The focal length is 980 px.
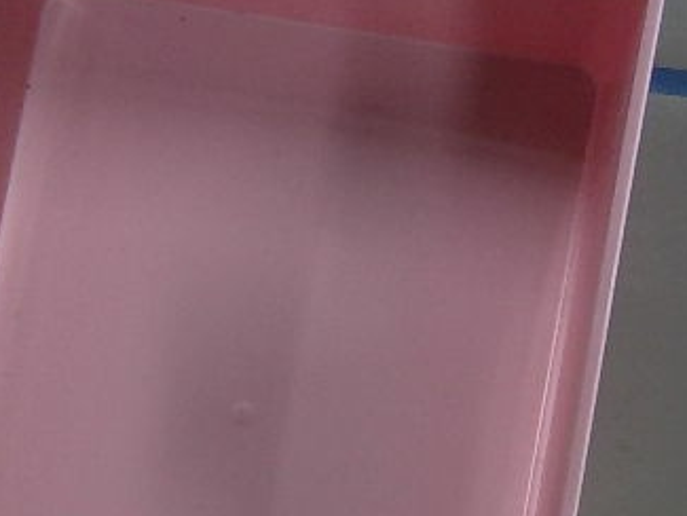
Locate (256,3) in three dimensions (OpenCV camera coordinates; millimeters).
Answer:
(-32, -96, 379)

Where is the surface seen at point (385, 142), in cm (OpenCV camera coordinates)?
(1.6, -4.4, 37.8)

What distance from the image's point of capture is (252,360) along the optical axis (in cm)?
38.1

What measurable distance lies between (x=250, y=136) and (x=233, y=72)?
2.6 cm

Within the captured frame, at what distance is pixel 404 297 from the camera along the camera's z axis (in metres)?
0.37

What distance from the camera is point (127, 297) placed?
392 mm

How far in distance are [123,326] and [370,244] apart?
0.332 ft

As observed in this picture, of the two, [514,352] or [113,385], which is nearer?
[514,352]

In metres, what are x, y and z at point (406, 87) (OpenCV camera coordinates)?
(0.025, -0.066, 0.377)

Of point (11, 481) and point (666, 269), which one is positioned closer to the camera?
point (666, 269)

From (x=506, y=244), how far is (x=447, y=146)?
0.04 m

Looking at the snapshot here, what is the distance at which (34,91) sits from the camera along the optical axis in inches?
15.86

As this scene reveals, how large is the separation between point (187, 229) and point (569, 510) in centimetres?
19.5

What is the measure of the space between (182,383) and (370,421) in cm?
7.4

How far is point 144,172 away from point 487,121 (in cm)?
13.5

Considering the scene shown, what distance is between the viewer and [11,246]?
0.40 m

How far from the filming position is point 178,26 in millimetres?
396

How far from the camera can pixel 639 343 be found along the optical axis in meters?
0.36

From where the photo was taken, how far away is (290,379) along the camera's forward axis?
378 millimetres

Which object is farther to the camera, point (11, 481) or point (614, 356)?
point (11, 481)

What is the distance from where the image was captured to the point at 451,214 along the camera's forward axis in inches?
14.61
